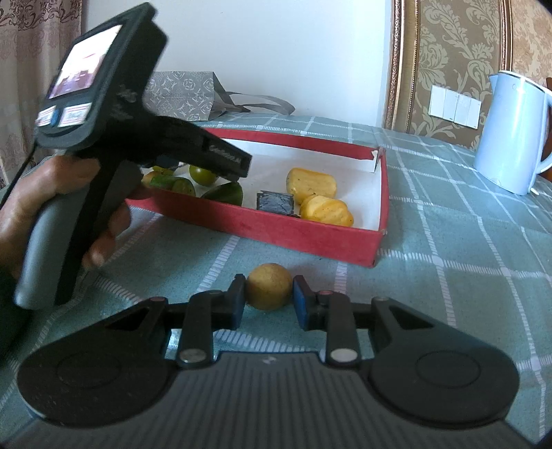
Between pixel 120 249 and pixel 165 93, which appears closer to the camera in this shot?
pixel 120 249

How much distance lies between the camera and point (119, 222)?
0.148 m

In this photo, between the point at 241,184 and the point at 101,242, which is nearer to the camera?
the point at 101,242

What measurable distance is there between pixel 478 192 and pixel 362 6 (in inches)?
25.27

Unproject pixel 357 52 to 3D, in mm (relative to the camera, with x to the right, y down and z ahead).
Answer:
(269, -503, 628)

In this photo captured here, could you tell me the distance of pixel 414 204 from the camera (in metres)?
0.275

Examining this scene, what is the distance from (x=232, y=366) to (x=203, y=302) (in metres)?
0.036

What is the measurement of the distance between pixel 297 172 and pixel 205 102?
38.6cm

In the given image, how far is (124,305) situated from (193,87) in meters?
0.518

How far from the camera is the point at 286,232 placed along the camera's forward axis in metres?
0.196

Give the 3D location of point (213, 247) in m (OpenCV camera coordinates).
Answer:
(-0.045, 0.024, 0.209)

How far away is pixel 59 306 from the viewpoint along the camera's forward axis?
141 millimetres

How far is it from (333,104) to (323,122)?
22.8 cm

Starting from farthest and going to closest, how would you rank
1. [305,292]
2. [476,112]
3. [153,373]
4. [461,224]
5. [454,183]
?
[476,112] → [454,183] → [461,224] → [305,292] → [153,373]

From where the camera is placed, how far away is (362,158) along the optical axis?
0.327m

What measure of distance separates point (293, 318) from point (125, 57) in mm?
171

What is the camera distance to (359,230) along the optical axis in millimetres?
173

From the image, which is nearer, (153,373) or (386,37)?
(153,373)

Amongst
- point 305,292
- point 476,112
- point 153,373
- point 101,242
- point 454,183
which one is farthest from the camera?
point 476,112

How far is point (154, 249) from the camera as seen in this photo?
204 mm

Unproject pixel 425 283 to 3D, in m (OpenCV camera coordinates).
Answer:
(0.125, 0.051, 0.173)

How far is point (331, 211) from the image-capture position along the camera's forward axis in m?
0.212

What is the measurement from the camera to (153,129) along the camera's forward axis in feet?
0.444
